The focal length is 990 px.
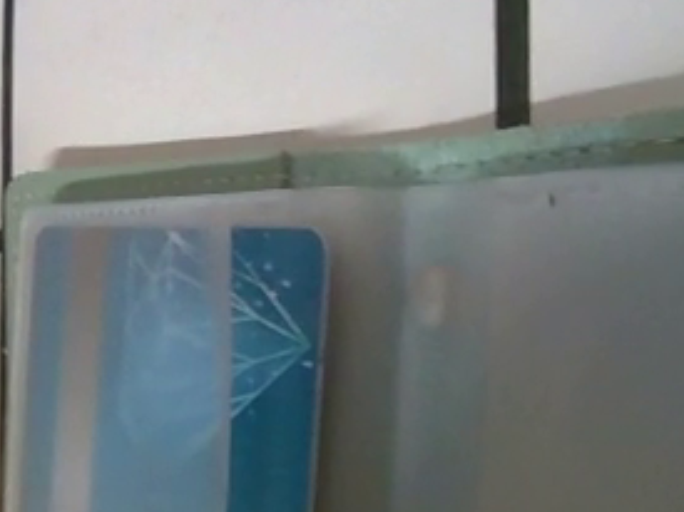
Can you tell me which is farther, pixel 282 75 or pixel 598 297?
pixel 282 75

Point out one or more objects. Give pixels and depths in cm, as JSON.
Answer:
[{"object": "blue card", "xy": [277, 431], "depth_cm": 10.4}]

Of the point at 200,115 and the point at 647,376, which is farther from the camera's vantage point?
the point at 200,115

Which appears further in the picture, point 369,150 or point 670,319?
point 369,150

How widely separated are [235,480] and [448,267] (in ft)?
0.107

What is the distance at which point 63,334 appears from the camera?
0.126 metres

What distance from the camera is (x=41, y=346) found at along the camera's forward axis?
12.9cm

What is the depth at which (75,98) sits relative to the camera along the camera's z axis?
153 millimetres

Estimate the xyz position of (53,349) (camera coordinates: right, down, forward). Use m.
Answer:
(-0.038, 0.012, 0.127)

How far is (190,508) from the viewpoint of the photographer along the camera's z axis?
10.9cm

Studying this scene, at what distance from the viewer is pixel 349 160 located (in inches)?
4.46

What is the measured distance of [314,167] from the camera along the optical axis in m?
0.117

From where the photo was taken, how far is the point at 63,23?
0.513 ft

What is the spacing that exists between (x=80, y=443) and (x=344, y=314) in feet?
0.131

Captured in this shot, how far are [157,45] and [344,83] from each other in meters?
0.037

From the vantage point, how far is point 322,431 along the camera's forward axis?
111 mm

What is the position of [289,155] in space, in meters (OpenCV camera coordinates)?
(-0.007, -0.012, 0.120)
